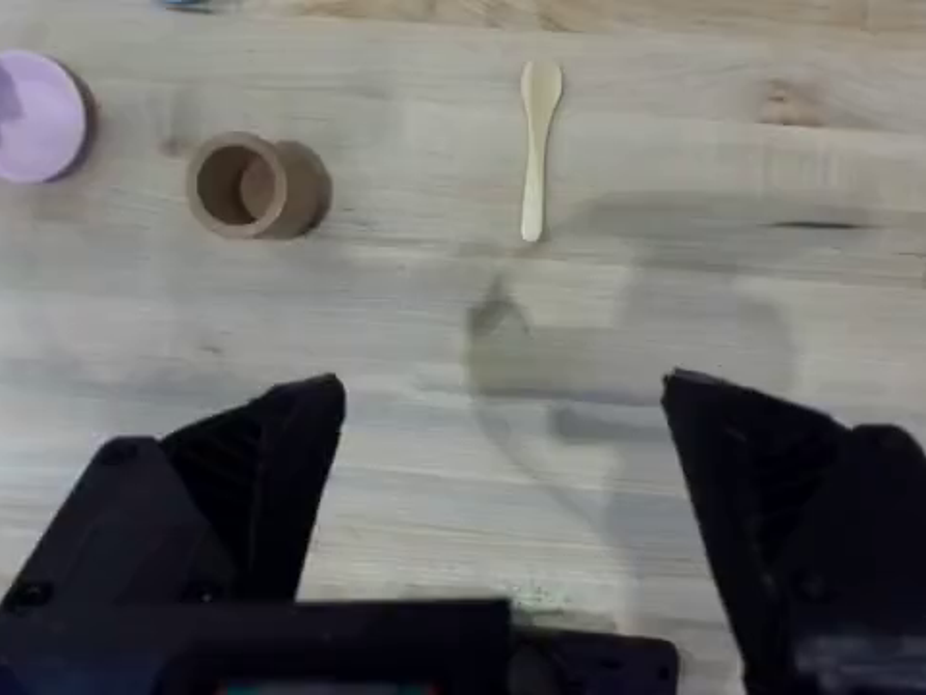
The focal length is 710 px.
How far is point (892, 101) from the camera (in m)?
0.42
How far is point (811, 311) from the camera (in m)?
0.44
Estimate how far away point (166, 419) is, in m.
0.47
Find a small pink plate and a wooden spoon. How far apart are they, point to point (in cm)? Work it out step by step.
Small pink plate: pixel (24, 107), depth ≈ 44.1 cm
Wooden spoon: pixel (543, 76), depth ≈ 42.6 cm
Gap across the image ≈ 32.4 cm
Depth gap = 44.1 − 42.6 = 1.5 cm
Total distance = √(gap across the image² + depth gap²) = √(32.4² + 1.5²) = 32.4 cm
